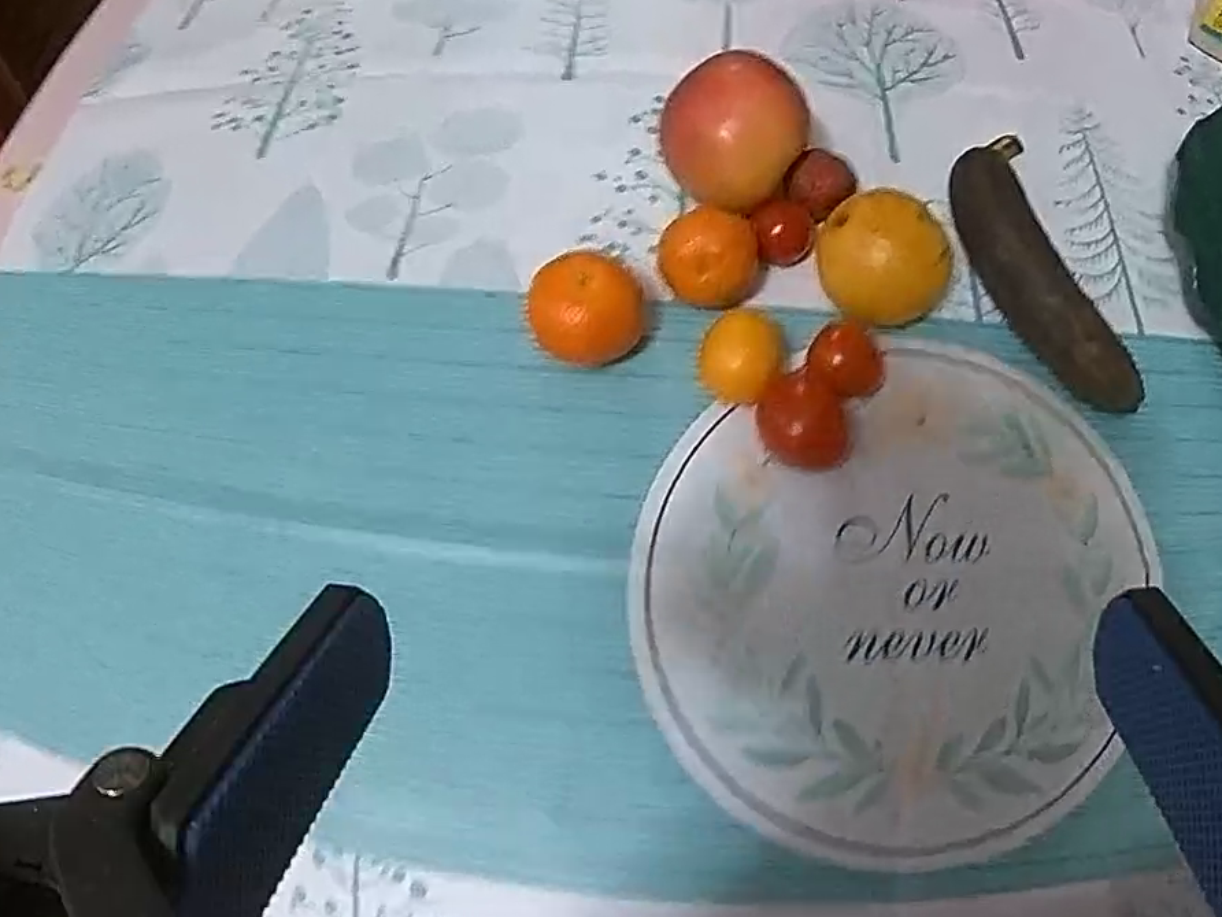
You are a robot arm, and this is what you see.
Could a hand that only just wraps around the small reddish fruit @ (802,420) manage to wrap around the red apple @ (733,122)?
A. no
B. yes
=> A. no
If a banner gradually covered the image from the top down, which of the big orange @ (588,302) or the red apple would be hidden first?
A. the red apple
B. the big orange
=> A. the red apple
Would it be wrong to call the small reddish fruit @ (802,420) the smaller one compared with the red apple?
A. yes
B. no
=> B. no
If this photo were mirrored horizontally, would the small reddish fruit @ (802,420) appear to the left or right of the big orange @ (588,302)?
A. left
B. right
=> A. left
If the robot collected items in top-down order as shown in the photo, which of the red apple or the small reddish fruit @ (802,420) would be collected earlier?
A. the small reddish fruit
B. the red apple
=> B. the red apple
